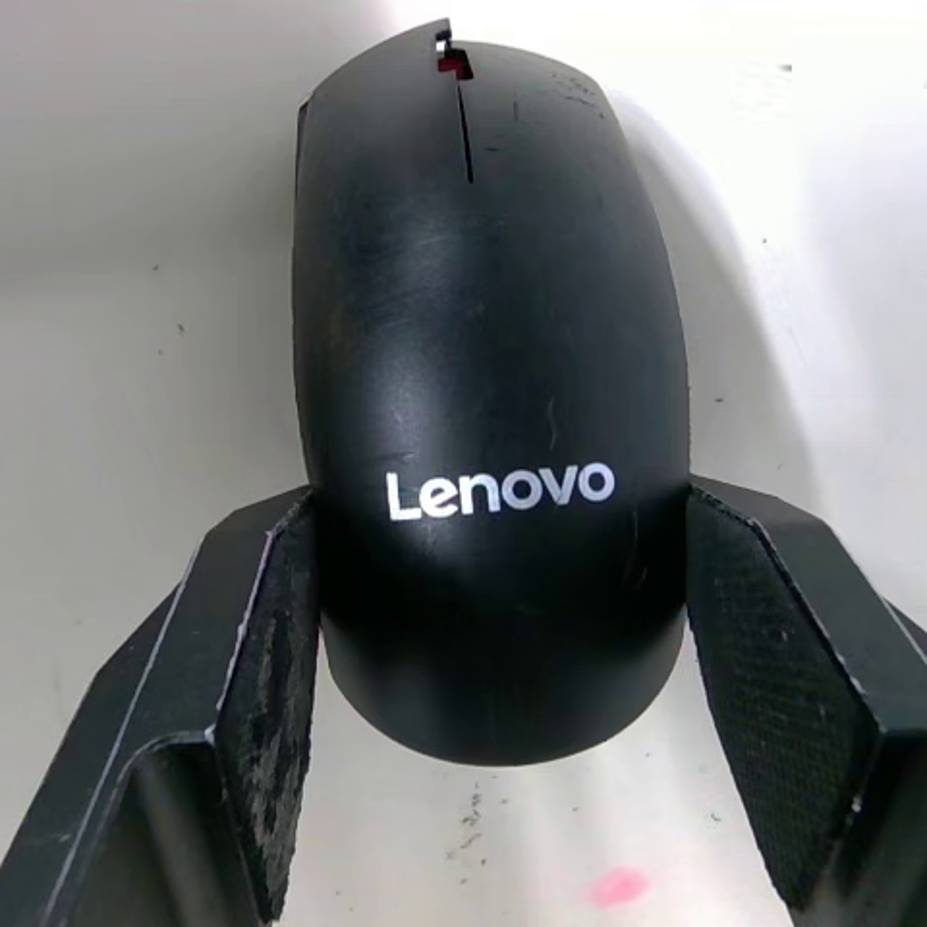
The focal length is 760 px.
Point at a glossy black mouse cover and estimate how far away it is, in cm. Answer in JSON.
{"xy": [487, 333], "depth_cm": 8.8}
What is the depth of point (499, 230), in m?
0.092
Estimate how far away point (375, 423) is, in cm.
8.8
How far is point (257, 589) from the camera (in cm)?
6.7
